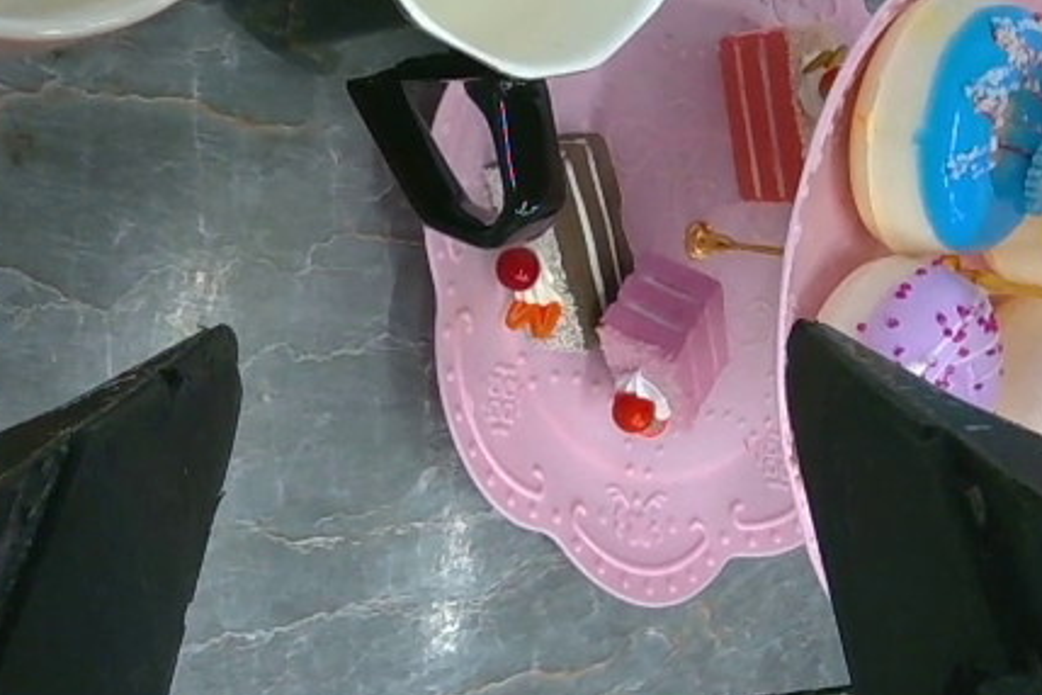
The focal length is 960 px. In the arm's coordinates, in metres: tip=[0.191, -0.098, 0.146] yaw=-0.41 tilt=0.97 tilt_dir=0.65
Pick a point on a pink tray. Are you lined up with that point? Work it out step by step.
Pink tray: pixel (649, 516)
Where the gripper would land if lowered vertically: (217, 276)
Error right in the image ≈ 0.157 m
Error up in the image ≈ -0.100 m
Image right, in the arm's axes = (cos(yaw), sin(yaw)) = (cos(-0.41), sin(-0.41)) = (0.917, -0.399)
Image up, in the arm's axes = (-sin(yaw), cos(yaw)) = (0.399, 0.917)
Move = error right * image right + error up * image up = 0.157 * (0.917, -0.399) + (-0.100) * (0.399, 0.917) = (0.104, -0.154) m
Target = tip + move = (0.191, -0.098) + (0.104, -0.154) = (0.295, -0.252) m
Length of the move = sqrt(0.104^2 + (-0.154)^2) = 0.186 m
Lined up (within 0.02 m)? 0.186 >= 0.02, so no
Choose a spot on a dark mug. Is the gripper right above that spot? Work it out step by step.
Dark mug: pixel (516, 105)
Where the gripper would land if lowered vertically: (217, 276)
Error right in the image ≈ 0.031 m
Error up in the image ≈ 0.043 m
Image right, in the arm's axes = (cos(yaw), sin(yaw)) = (cos(-0.41), sin(-0.41)) = (0.917, -0.399)
Image up, in the arm's axes = (-sin(yaw), cos(yaw)) = (0.399, 0.917)
Move = error right * image right + error up * image up = 0.031 * (0.917, -0.399) + 0.043 * (0.399, 0.917) = (0.046, 0.027) m
Target = tip + move = (0.191, -0.098) + (0.046, 0.027) = (0.237, -0.071) m
Length of the move = sqrt(0.046^2 + 0.027^2) = 0.053 m
Lined up (within 0.02 m)? 0.053 >= 0.02, so no
